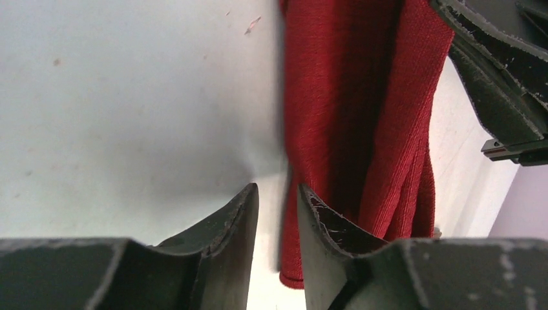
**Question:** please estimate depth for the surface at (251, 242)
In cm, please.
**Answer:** 14.1 centimeters

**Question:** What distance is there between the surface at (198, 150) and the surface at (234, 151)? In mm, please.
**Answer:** 19 millimeters

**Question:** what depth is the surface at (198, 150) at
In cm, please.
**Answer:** 12.6 centimeters

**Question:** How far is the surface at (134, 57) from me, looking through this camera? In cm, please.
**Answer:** 9.9 centimeters

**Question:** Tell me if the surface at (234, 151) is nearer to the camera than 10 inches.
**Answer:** yes

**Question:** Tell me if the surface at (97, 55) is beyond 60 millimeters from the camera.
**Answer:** yes

